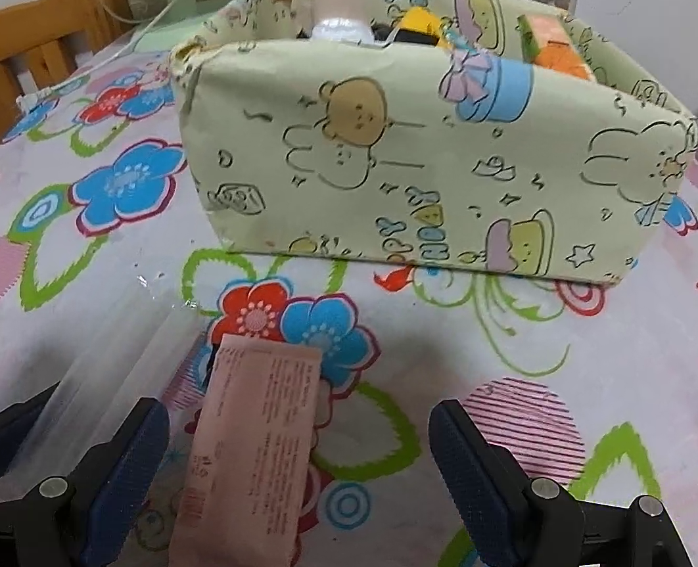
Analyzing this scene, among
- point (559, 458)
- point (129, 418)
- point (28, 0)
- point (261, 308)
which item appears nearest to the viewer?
point (129, 418)

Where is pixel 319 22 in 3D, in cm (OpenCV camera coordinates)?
(-0.9, -11.4, 15.0)

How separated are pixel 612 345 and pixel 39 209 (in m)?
0.34

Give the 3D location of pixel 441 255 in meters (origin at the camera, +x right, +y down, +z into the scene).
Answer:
(0.038, -0.012, 0.165)

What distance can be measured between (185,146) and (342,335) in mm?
93

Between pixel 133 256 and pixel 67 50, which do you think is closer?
pixel 133 256

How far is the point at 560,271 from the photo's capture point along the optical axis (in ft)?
0.54

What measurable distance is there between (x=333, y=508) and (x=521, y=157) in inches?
5.15

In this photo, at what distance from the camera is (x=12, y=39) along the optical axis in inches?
16.70

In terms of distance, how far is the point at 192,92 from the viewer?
10.8 centimetres

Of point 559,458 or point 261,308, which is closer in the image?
point 559,458

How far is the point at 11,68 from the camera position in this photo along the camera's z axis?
1.605ft

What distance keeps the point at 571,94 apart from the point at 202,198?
5.47 inches

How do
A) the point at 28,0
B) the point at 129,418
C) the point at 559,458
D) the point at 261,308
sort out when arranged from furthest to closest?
the point at 28,0 > the point at 261,308 > the point at 559,458 > the point at 129,418

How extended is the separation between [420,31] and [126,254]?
0.18m

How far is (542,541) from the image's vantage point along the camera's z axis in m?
0.06

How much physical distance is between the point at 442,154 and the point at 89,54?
703 millimetres

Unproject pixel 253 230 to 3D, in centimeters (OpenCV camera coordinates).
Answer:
(-3.9, -2.2, 16.3)

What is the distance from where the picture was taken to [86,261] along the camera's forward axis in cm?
18.1

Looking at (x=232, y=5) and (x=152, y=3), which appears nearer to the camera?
(x=232, y=5)

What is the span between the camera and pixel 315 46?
10.0 cm

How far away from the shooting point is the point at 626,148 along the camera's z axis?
110mm

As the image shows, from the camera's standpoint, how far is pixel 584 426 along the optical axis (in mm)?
136
